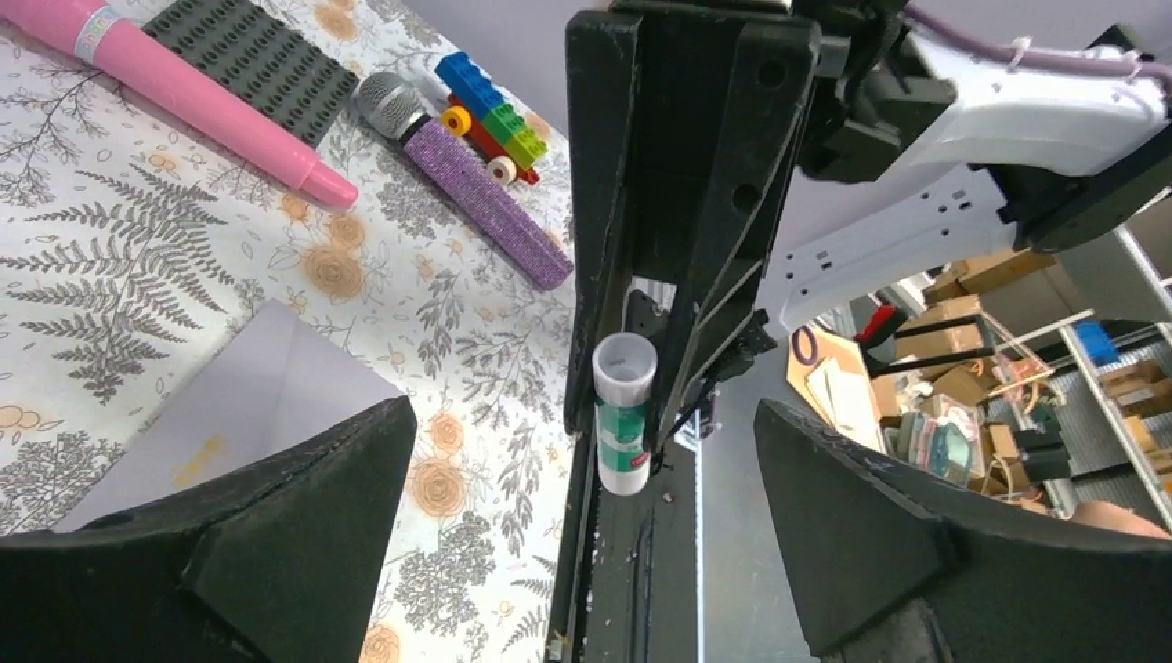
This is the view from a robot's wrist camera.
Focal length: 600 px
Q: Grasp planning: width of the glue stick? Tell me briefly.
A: Something like 1.6 cm.
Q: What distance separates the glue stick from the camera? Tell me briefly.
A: Somewhere near 18.3 cm.
